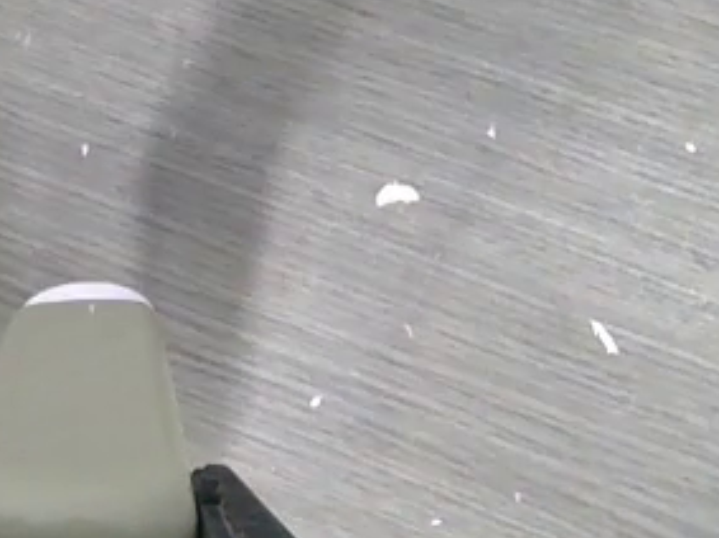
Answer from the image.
**Question:** How far is the spot at x=219, y=414 from where the picture was taken in cm? No need to be exact. Digits only.
**Answer:** 32

**Question:** distance camera the spot at x=443, y=171
In cm, please. No need to be exact. Digits only.
**Answer:** 29

**Question:** How far are the spot at x=443, y=171 and the spot at x=705, y=524 from each other in cm? No need to be exact. Digits only.
**Answer:** 12

**Question:** Is the spot at x=430, y=265 in excess of 20 centimeters from the lens?
**Answer:** Yes.

**Question:** Let me know whether the spot at x=534, y=59 is farther from the camera than 40 centimeters.
**Answer:** No.

**Question:** camera to the spot at x=705, y=524 distance pls
In cm, please. No need to be exact. Digits only.
**Answer:** 32

**Question:** What's the distance between the spot at x=534, y=59 and the spot at x=430, y=265 in cm? No need to be exact. Digits only.
**Answer:** 6

**Question:** The spot at x=473, y=97 is how far from the camera in cm? No need to be exact. Digits only.
**Answer:** 28

